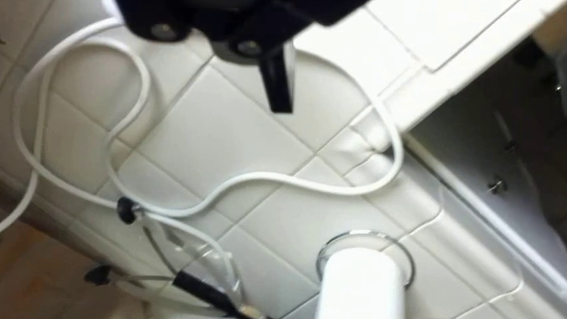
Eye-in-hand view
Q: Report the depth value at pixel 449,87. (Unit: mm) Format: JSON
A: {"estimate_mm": 412}
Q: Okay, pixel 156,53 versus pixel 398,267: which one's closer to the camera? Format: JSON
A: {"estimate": "pixel 156,53"}
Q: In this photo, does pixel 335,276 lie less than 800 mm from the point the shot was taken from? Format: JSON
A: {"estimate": true}
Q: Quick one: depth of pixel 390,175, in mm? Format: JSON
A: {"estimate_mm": 458}
